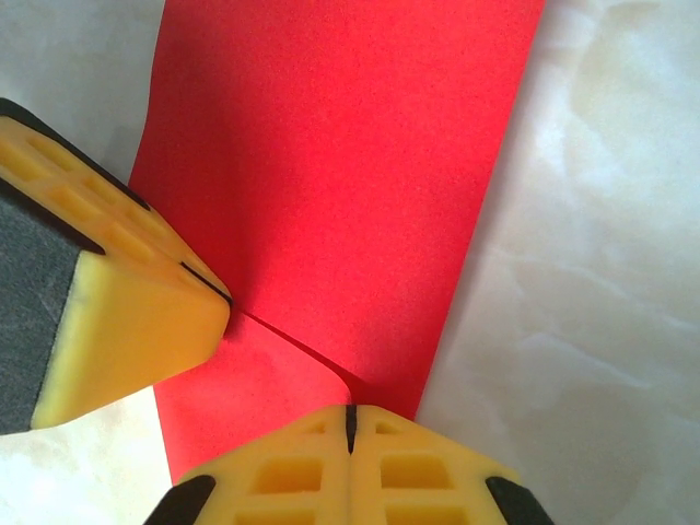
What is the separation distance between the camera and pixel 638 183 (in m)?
0.077

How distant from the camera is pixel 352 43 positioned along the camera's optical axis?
0.324ft

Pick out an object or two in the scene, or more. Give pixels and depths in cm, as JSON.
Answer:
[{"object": "paper", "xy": [350, 164], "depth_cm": 9.8}]

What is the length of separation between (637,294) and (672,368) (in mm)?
14

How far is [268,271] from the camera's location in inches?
4.17

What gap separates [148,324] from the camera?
8.3 cm

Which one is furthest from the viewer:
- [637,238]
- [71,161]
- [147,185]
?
[147,185]

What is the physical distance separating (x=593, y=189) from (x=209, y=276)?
3.42 inches

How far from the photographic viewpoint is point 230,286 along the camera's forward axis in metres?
0.110

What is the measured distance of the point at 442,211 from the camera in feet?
0.296

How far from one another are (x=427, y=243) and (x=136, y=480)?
10.6 cm

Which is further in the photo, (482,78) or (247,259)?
(247,259)

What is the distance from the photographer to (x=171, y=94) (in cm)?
12.0

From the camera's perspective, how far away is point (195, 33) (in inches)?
4.60

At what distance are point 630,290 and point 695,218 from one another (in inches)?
0.63

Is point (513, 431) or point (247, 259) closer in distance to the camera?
point (513, 431)

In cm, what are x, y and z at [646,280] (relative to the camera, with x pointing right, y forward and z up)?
(5.3, 7.6, -0.2)

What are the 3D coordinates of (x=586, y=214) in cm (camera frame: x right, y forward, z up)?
(4.4, 8.0, 1.0)
